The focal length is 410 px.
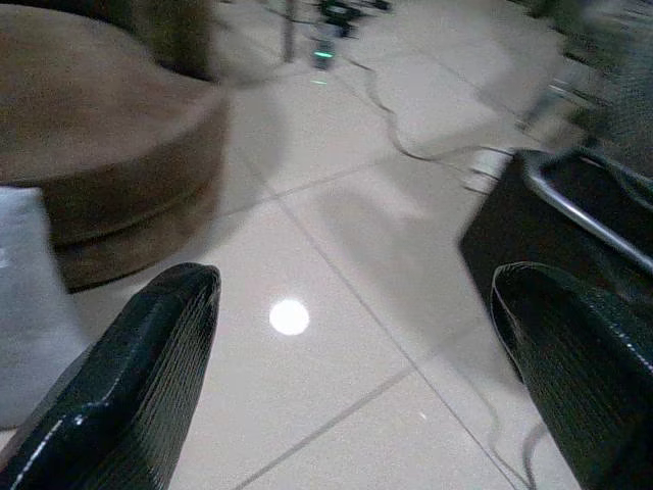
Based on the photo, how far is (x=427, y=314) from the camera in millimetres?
940

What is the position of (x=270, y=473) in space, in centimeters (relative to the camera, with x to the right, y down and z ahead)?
(-9.0, 39.4, 69.7)

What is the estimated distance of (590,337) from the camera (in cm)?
6.8

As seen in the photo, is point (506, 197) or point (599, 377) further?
point (506, 197)

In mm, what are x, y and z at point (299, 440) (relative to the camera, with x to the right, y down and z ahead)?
(-44, 358, 737)

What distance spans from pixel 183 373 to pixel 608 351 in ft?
0.23

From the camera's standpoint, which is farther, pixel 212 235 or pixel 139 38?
pixel 212 235

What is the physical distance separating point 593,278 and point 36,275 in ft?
2.81

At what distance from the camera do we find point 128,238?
2.675ft

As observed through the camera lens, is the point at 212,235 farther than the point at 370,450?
Yes

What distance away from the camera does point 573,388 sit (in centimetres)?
7.3

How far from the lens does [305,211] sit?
111.3 centimetres

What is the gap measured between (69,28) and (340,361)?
859 millimetres

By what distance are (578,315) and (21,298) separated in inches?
27.41

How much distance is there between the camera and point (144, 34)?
2.615 ft

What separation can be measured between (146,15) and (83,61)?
5.66 inches

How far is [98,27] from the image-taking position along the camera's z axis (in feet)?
2.84

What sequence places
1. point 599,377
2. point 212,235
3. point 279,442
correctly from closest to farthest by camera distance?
1. point 599,377
2. point 279,442
3. point 212,235

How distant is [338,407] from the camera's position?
0.78 metres

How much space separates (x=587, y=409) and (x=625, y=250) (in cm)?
72.1

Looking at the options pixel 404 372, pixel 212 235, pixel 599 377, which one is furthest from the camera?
pixel 212 235

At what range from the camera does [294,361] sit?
83.1 cm

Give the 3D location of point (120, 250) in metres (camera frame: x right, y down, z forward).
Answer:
(-0.402, 0.023, 0.822)
